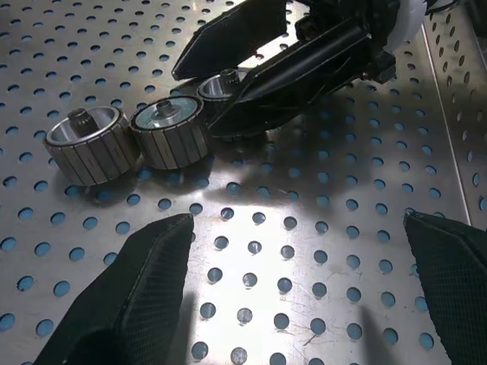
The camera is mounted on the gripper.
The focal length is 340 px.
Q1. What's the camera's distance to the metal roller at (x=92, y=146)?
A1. 5.6 inches

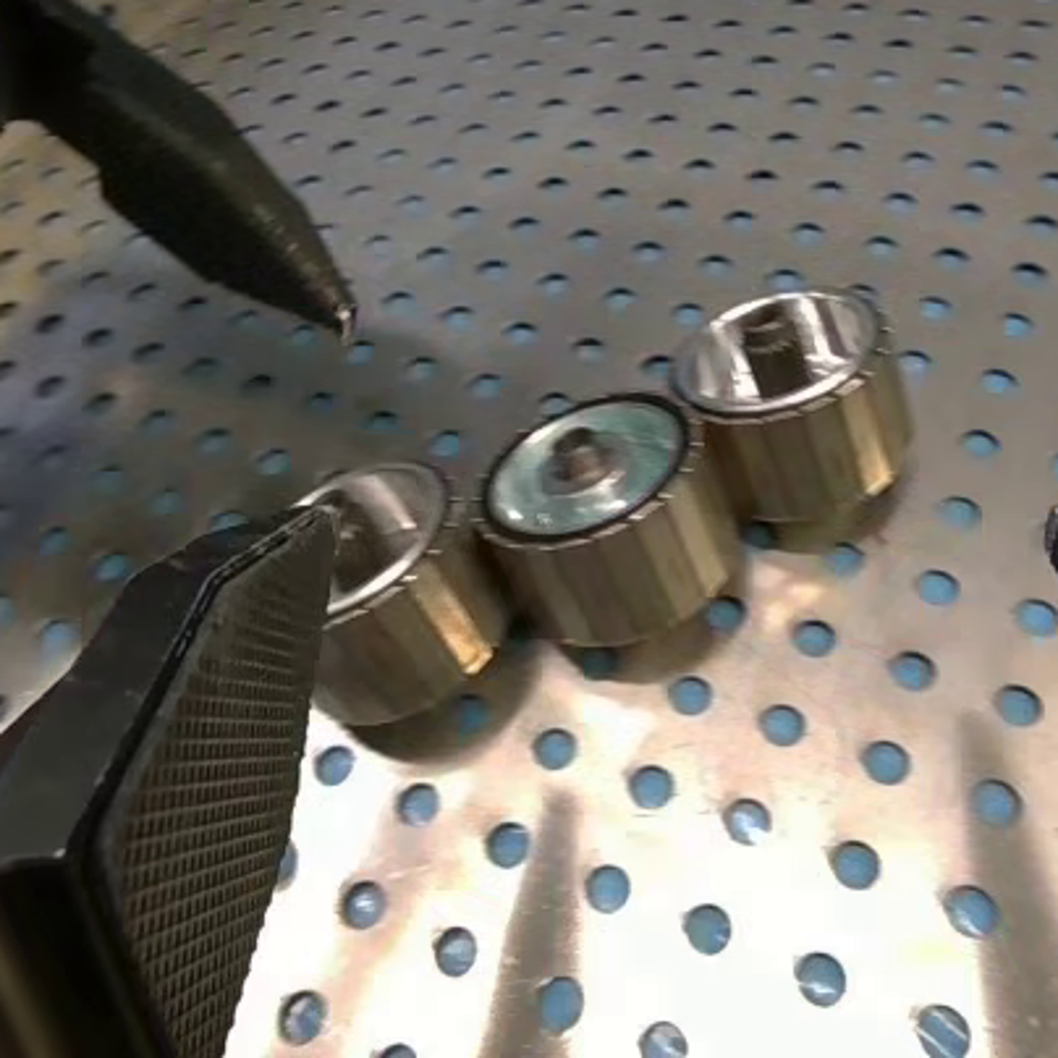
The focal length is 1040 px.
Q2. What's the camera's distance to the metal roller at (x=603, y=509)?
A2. 5.8 inches

